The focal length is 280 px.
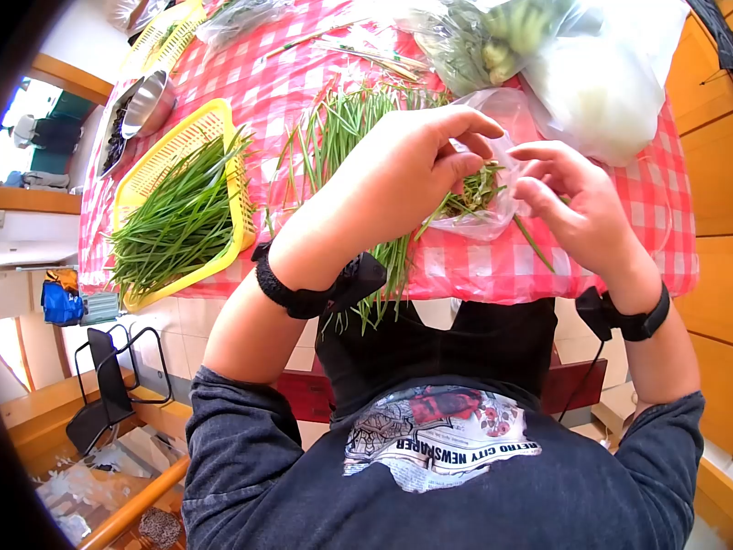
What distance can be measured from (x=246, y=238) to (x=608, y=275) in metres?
0.410

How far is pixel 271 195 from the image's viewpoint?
0.376 metres

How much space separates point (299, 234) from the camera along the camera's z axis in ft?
0.623

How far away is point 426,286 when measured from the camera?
338 mm

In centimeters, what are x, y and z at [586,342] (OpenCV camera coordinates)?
(95.6, 30.6, 93.7)

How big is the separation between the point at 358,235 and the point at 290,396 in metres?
0.648

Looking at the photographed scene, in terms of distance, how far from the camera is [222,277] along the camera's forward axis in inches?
15.90

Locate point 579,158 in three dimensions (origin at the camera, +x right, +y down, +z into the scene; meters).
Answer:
(0.162, -0.093, 0.159)

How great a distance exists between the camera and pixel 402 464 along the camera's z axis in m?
0.221

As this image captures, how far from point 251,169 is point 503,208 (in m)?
0.359

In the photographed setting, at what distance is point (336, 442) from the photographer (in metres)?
0.267

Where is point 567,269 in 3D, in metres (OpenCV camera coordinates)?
(0.260, -0.006, 0.300)

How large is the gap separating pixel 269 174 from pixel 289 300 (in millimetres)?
244

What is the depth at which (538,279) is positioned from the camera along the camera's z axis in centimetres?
31.6

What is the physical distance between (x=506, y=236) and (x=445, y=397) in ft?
0.742

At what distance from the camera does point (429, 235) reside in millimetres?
337

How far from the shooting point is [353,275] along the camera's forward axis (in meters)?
0.253
